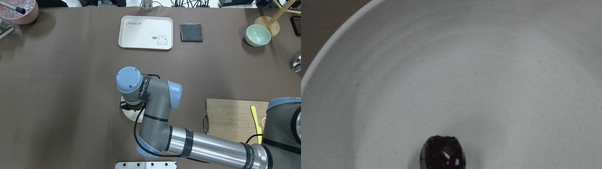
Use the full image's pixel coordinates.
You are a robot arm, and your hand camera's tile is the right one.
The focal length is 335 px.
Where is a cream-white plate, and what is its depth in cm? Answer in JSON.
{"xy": [336, 64], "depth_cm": 15.9}
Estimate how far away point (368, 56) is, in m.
0.17
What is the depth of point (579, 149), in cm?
18.1
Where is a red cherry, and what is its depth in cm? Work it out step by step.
Location: (443, 161)
Endpoints: (420, 162), (465, 162)
Apparent span = 465 - 420 = 45 px
Real span ≈ 2.2 cm
Depth = focal length · real span / apparent span = 335 · 2.2 / 45 = 16.4 cm
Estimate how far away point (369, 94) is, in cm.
17.5
